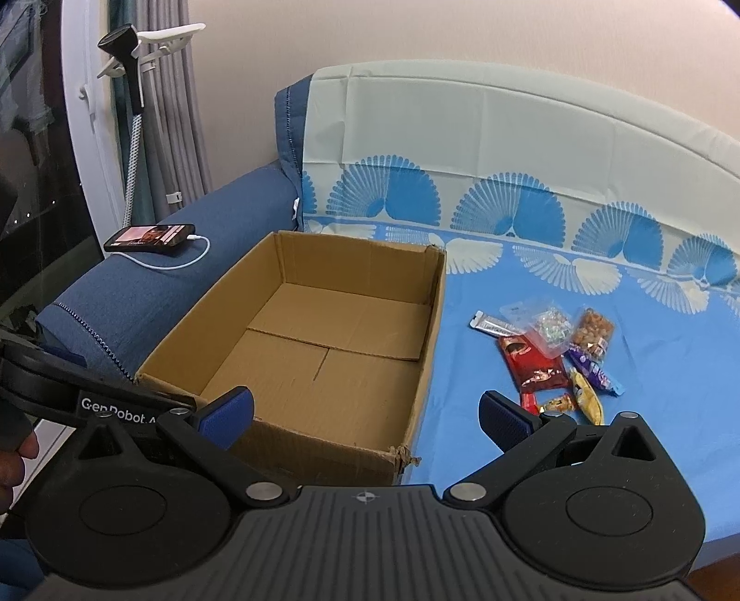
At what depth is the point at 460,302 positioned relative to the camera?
23.46 inches

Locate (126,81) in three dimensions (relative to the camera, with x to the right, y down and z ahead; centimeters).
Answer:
(-66.2, -63.0, 61.9)

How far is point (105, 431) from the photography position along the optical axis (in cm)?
6.9

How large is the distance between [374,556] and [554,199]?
2.648 feet

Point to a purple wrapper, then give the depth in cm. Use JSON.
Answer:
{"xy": [593, 373], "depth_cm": 41.6}

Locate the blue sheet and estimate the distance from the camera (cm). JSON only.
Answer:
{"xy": [456, 416], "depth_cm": 40.9}

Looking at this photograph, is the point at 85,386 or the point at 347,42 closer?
the point at 85,386

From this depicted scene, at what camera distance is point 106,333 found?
1.106 ft

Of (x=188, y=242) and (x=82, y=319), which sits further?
(x=188, y=242)

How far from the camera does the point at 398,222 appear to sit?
2.604 feet

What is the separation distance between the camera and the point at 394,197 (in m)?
0.768

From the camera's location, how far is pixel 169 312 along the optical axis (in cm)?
42.7

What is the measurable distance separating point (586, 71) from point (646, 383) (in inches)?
29.31

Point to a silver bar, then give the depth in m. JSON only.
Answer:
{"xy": [490, 323], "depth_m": 0.535}

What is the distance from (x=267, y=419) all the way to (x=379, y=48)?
34.72 inches

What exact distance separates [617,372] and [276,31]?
1157 mm

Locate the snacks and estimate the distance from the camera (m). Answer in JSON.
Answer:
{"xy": [554, 351], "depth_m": 0.461}

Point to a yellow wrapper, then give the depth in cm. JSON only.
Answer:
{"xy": [585, 400], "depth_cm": 37.9}

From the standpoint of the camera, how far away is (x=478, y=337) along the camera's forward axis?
52.2 centimetres

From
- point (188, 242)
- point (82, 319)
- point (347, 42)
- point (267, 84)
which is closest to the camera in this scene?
point (82, 319)

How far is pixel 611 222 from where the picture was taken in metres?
0.644

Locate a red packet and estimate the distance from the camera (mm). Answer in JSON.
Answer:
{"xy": [531, 368], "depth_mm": 447}

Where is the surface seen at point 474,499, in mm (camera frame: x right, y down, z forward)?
(20, 35, 54)
